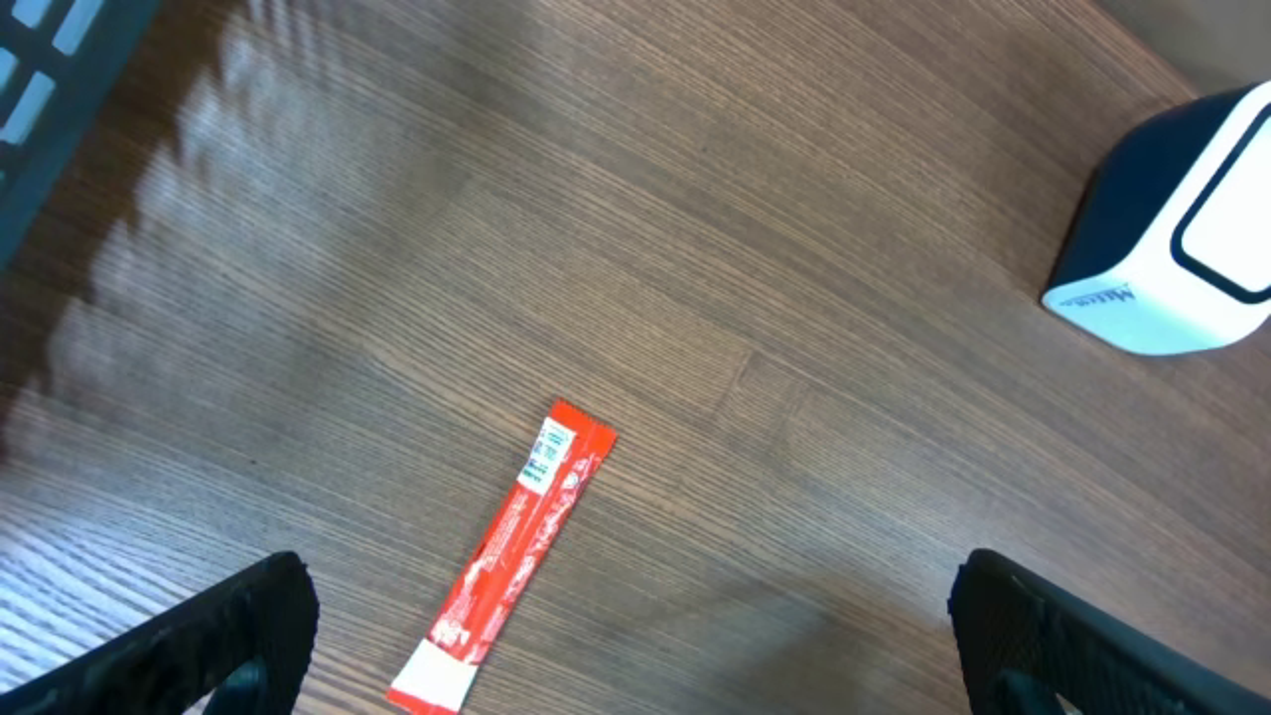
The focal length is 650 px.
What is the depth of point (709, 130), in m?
0.33
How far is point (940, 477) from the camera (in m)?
0.36
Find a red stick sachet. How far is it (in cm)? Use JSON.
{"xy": [513, 561], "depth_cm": 30.7}
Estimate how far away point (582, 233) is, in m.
0.32
